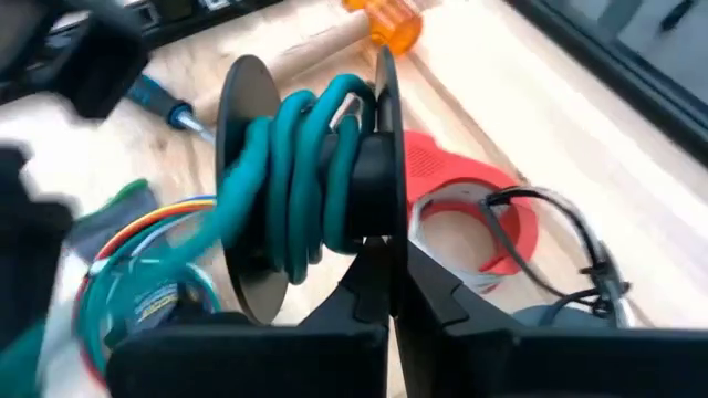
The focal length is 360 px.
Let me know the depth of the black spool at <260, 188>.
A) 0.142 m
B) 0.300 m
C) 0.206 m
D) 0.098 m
D
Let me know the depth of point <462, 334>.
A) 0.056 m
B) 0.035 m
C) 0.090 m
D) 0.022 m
A
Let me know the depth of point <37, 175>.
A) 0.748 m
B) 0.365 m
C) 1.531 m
B
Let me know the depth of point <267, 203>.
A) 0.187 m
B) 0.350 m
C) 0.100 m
C
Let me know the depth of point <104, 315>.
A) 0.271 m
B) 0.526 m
A
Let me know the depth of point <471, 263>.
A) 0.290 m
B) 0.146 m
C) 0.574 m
A
